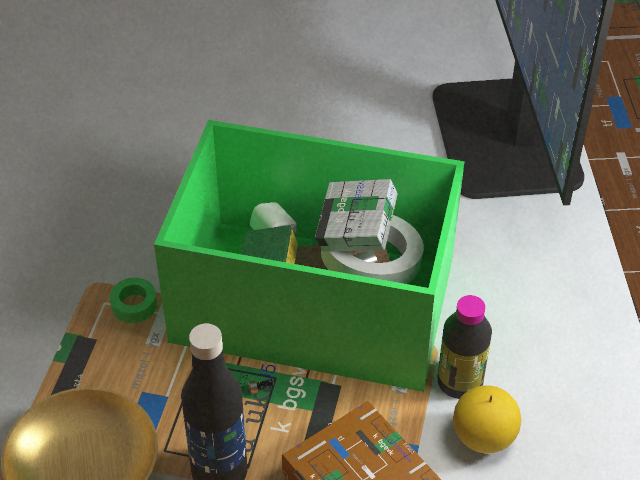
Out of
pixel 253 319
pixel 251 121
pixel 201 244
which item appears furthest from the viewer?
pixel 251 121

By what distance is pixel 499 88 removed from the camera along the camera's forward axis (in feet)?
5.683

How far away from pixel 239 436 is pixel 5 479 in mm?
248

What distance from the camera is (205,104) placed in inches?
67.84

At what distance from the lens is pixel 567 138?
4.484ft

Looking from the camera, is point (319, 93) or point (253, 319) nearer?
point (253, 319)

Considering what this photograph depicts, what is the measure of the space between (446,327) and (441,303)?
11.3cm

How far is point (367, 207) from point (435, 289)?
0.484 feet

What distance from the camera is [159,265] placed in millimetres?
1344

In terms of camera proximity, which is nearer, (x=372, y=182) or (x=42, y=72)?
(x=372, y=182)

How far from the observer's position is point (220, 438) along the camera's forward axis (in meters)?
1.237

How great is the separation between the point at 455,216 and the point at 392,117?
12.76 inches

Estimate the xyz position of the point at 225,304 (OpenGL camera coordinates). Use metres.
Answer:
(-0.103, -0.071, -1.368)

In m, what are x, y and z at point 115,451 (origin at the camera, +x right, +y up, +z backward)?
(-0.220, -0.227, -1.343)

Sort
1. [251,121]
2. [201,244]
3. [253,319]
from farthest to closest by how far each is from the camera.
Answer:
[251,121]
[201,244]
[253,319]

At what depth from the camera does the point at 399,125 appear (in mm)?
1696

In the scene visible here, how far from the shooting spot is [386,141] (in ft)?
5.494

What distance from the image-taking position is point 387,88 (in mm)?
1747

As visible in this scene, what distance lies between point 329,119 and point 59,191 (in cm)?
37.5

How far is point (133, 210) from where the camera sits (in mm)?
1588

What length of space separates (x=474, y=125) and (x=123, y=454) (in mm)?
662

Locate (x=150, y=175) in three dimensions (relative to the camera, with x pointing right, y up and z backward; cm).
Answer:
(-22.1, 8.4, -163.0)

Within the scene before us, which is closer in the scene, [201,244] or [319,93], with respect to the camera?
[201,244]
